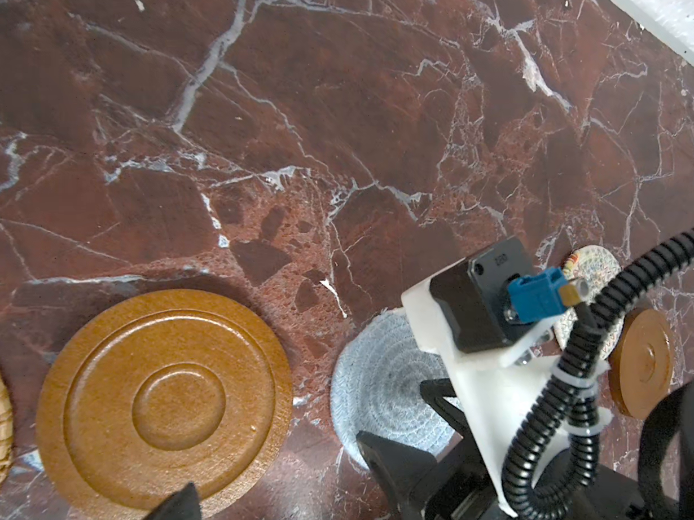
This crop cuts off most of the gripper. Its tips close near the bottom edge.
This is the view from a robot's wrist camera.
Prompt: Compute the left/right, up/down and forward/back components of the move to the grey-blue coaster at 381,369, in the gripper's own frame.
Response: right by 0.2 centimetres; down by 6.3 centimetres; forward by 13.9 centimetres

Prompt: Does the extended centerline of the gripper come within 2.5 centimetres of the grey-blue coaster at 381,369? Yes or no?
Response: no

